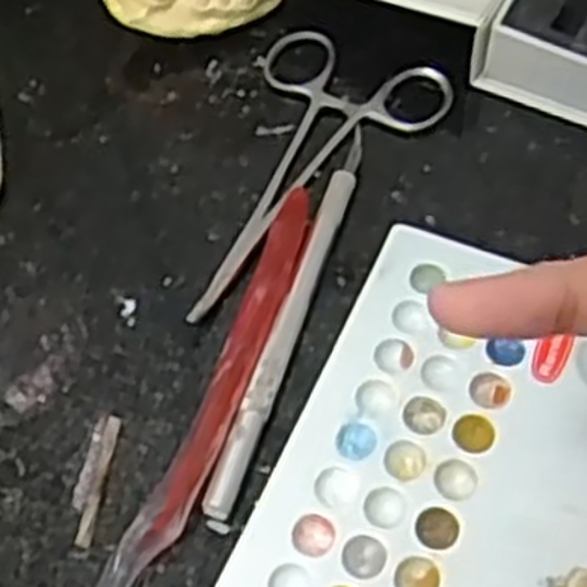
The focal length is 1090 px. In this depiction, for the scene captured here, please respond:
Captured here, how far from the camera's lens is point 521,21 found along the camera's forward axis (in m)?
0.347

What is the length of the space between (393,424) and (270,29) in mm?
165

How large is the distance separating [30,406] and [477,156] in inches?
6.28

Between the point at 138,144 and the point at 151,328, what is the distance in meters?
0.072

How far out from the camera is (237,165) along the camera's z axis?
347 millimetres

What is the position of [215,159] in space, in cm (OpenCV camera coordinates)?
(-2.5, -4.3, 34.9)

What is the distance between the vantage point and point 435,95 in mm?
362

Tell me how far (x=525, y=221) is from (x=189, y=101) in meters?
0.119

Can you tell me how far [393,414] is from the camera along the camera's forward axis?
284mm

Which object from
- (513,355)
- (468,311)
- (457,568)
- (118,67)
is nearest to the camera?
(468,311)

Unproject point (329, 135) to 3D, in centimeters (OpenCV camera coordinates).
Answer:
(1.2, -5.2, 35.5)

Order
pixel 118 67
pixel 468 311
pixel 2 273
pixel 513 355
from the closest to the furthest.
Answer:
pixel 468 311 < pixel 513 355 < pixel 2 273 < pixel 118 67

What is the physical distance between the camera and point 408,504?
27.1 cm

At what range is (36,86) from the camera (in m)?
0.370

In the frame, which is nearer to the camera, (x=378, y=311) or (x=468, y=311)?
(x=468, y=311)

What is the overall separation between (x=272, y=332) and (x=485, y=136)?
0.106 m

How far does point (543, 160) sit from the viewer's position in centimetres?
34.6

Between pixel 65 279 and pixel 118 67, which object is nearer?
pixel 65 279

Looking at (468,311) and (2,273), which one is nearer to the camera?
(468,311)

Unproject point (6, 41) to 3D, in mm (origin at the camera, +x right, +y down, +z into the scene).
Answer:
(-102, -90, 382)

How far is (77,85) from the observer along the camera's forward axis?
14.58 inches

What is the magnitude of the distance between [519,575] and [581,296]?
10.5 cm

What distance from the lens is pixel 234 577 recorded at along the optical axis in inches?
10.28
